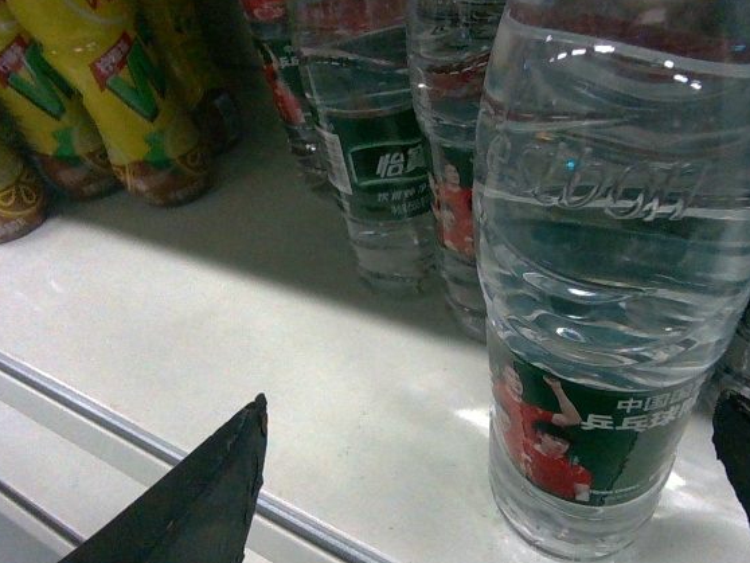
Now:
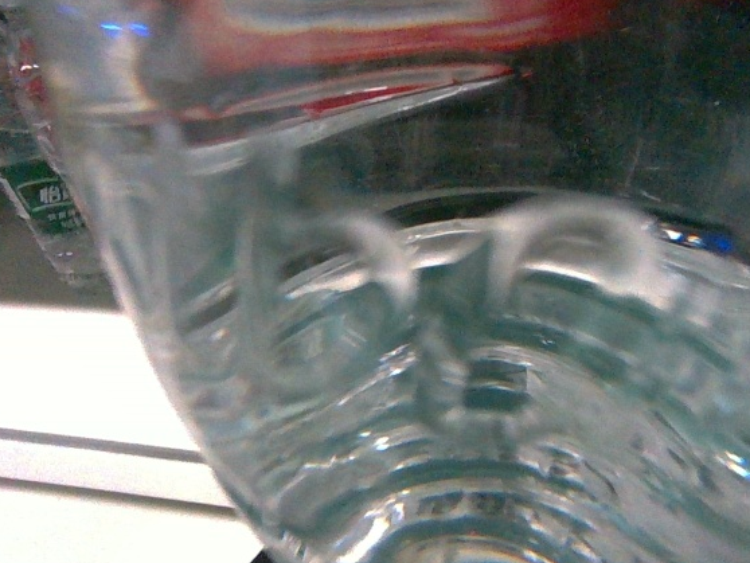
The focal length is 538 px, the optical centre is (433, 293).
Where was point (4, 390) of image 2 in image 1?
[293, 436]
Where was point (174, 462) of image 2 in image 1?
out of view
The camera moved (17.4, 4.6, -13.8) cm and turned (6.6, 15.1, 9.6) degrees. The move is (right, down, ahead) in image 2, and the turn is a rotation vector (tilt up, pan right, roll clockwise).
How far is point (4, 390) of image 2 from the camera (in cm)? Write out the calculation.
In image 1: (293, 436)
Lens distortion: small
Without the rotation = (293, 436) rotated by (-6.6, -15.1, -9.6) degrees = (154, 563)
Disparity in y = 563 − 390 = 173 px
Pixels from centre = 563 − 293 = 270 px
Depth = (focal length × move down − pixels from centre × move ahead) ÷ disparity = (538 × 4.6 − 270 × (-13.8)) ÷ 173 = (2474.8 − (-3726)) ÷ 173 = 6200.8 ÷ 173 = 35.8 cm
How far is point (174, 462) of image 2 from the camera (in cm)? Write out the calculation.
In image 1: out of view, so can't triangulate
Depth by eye ≈ 31.0 cm
